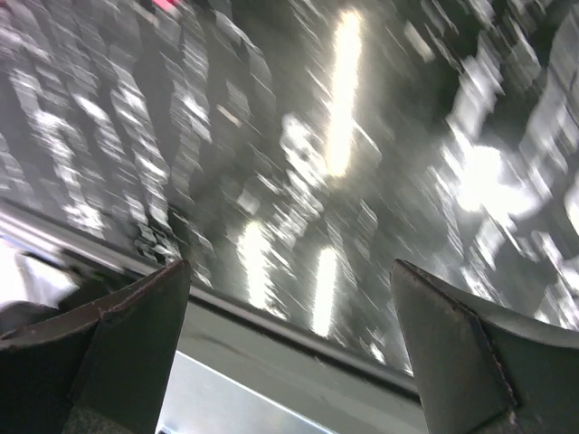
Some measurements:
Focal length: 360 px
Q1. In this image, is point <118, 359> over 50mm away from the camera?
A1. yep

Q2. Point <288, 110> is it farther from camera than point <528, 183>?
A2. yep

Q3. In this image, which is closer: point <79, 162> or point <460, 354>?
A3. point <460, 354>

